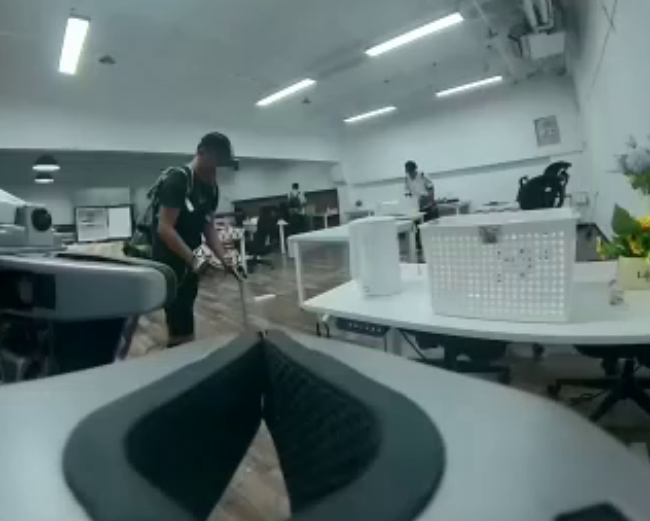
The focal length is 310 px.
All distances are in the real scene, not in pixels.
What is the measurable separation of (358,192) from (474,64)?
11.511 feet

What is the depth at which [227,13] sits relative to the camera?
3.089m

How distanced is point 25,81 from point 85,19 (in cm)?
269.7

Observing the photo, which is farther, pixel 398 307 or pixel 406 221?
pixel 406 221

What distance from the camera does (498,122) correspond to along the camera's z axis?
18.382 feet

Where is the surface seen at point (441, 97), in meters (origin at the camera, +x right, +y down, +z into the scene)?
(2.528, -3.191, 5.777)

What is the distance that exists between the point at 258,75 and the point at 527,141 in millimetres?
5478

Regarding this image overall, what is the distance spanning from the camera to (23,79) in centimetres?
275.3

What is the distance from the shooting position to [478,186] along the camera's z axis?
6.213 m

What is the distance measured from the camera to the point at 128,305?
5.70 inches

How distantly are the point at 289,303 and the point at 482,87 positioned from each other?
5591mm

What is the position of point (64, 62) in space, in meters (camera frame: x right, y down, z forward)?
(-2.855, -2.057, 2.189)

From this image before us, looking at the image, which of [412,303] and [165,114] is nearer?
[412,303]

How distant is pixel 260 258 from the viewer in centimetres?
577.5

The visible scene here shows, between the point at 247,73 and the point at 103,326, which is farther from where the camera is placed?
the point at 247,73

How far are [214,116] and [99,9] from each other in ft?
8.920

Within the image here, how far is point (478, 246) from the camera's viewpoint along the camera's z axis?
68.0cm

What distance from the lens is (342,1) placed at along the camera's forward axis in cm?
320.6

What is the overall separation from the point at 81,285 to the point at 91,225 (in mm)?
4466

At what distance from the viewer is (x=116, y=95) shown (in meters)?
3.778

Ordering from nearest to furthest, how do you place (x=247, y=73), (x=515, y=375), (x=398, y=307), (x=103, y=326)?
(x=103, y=326)
(x=398, y=307)
(x=515, y=375)
(x=247, y=73)

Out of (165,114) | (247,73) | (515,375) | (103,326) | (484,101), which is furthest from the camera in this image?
(484,101)

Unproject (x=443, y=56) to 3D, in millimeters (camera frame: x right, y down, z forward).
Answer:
(2357, -3576, 4881)
